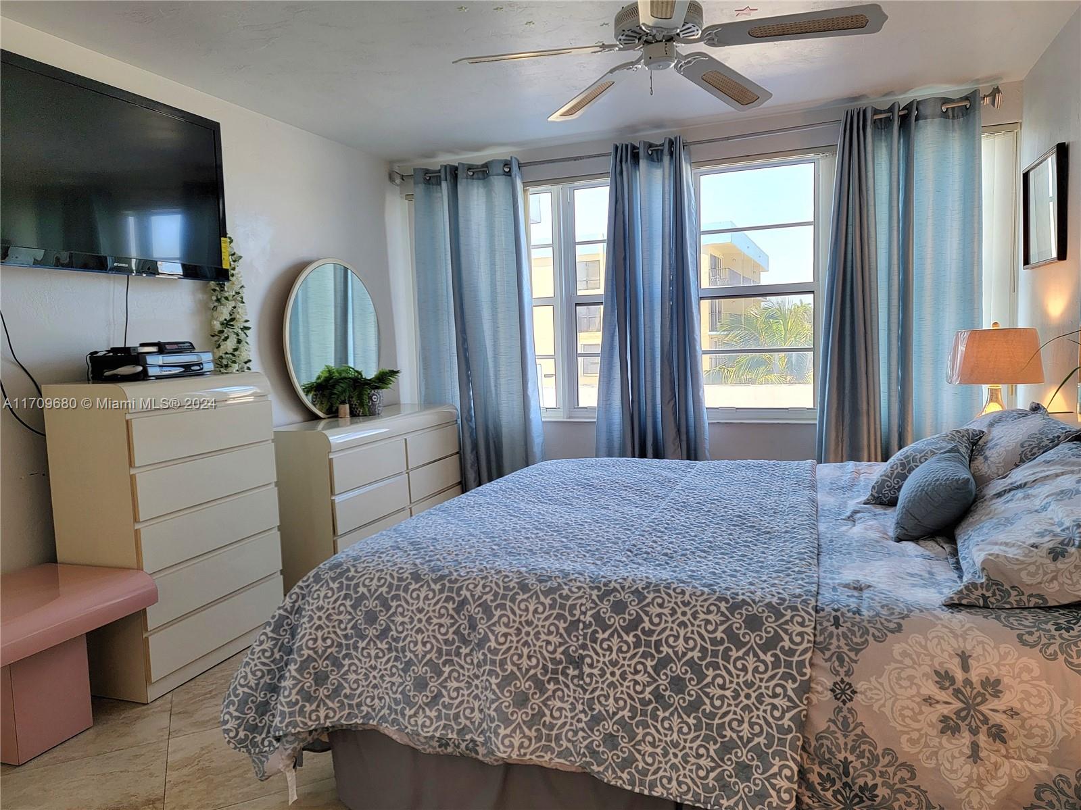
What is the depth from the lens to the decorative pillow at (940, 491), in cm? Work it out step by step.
Opposite edges: (936, 454), (935, 534)
Real span across the line of sight ≈ 24.4 cm
Span in the image = √((936 - 935)² + (534 - 454)²) = 80 px
Focal length ≈ 750 px
Distance = focal length × real span / span in the image = 750 × 24.4 / 80 = 228.8 cm
